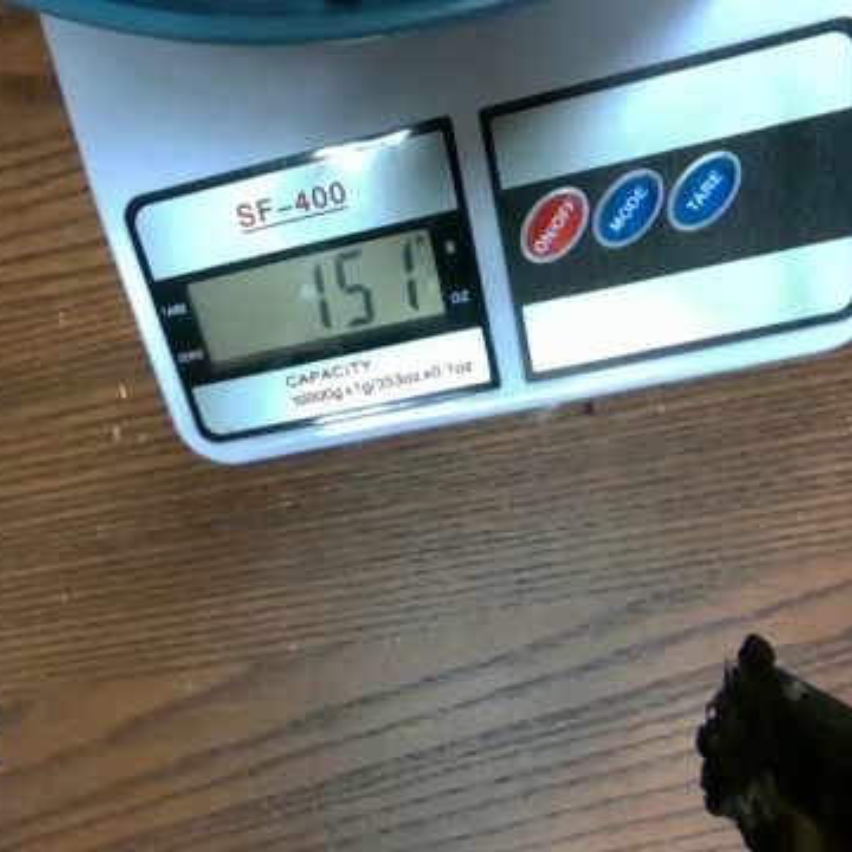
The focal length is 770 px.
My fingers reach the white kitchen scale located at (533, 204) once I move 3.4 cm right, 4.5 cm up and 8.4 cm forward.
